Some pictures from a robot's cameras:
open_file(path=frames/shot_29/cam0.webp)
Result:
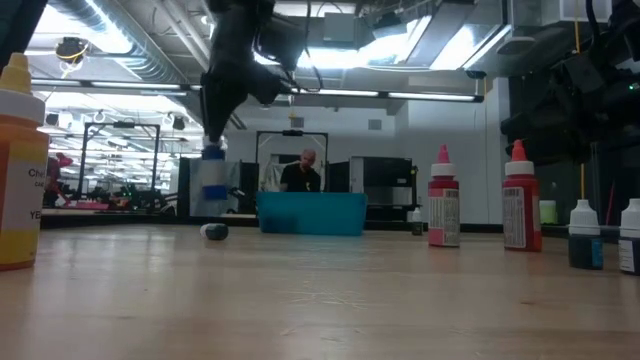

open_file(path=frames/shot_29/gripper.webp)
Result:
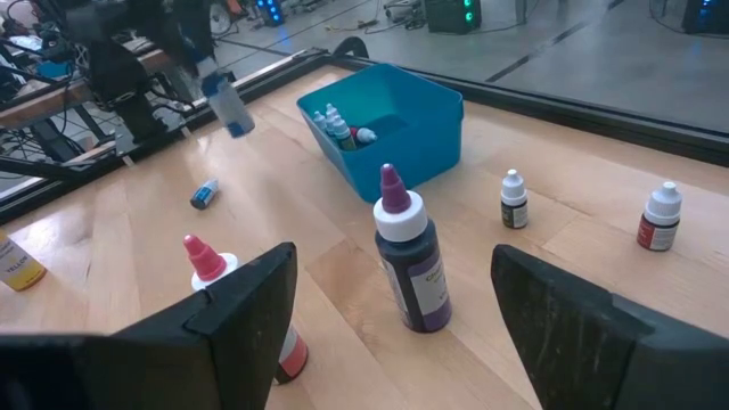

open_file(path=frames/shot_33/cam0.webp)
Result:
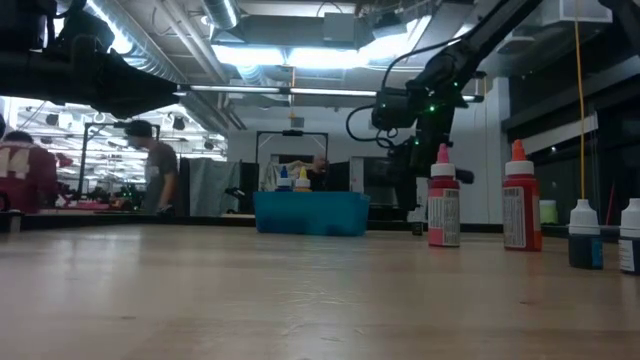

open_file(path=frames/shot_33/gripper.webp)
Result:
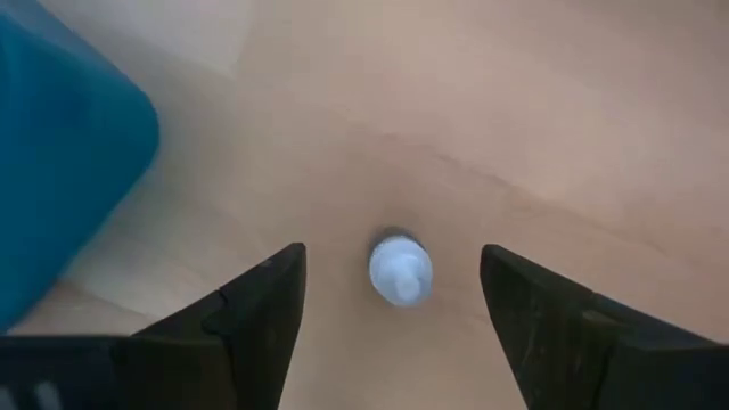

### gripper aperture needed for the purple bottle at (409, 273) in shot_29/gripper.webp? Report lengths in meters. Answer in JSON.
{"estimate_m": 0.032}

